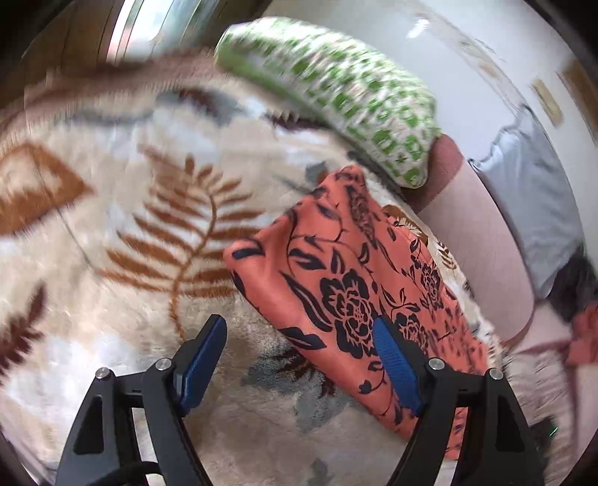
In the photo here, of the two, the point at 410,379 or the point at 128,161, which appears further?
the point at 128,161

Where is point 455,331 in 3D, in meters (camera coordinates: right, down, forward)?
(0.261, 0.124, 0.300)

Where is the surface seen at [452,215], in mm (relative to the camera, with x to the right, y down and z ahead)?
(402, -107, 493)

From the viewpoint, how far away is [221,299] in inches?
5.63

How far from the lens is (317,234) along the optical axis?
0.19m

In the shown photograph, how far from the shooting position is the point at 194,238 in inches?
6.05

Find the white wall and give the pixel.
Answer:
[428, 37]

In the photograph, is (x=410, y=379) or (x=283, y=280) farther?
(x=283, y=280)

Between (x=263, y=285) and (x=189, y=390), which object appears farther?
(x=263, y=285)

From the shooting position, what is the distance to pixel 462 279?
1.593 feet

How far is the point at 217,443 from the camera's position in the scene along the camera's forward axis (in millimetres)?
94

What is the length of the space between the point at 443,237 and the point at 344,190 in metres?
0.44

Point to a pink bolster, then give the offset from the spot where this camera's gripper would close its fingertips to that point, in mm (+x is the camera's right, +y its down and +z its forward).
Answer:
(475, 239), offset (486, -83, 360)

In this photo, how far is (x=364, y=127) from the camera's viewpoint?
1.166ft

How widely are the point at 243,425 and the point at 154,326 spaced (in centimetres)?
7.9

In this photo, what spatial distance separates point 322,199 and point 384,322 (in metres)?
0.14

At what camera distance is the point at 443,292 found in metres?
0.33

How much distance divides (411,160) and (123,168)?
0.45m

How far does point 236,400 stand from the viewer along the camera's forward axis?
0.384 ft
